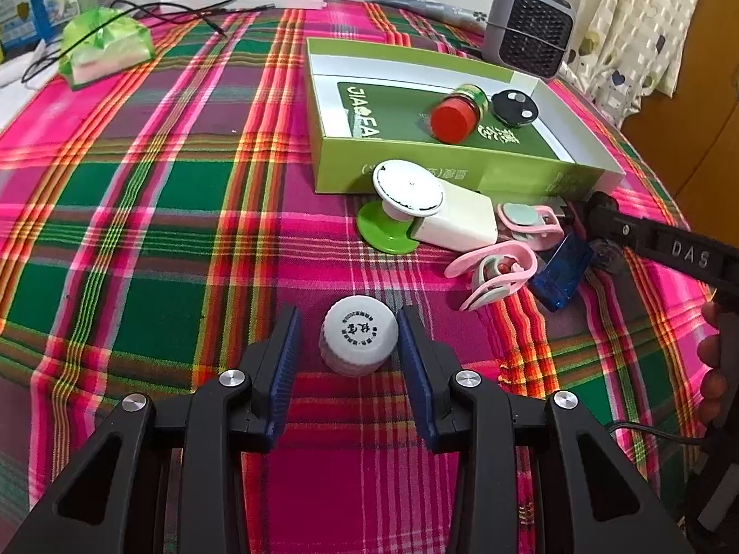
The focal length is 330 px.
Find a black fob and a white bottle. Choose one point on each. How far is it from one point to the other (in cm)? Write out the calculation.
Black fob: at (513, 108), depth ≈ 25.4 cm
White bottle: at (357, 333), depth ≈ 11.1 cm
Offset in the image plane ≈ 20.4 cm
Depth offset = 25.4 - 11.1 = 14.3 cm
Distance = √(offset in the image plane² + depth offset²) = √(20.4² + 14.3²) = 24.9 cm
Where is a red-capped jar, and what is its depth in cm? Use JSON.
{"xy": [457, 112], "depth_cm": 19.8}
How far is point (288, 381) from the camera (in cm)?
9.1
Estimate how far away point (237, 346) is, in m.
0.117
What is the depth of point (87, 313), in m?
0.111
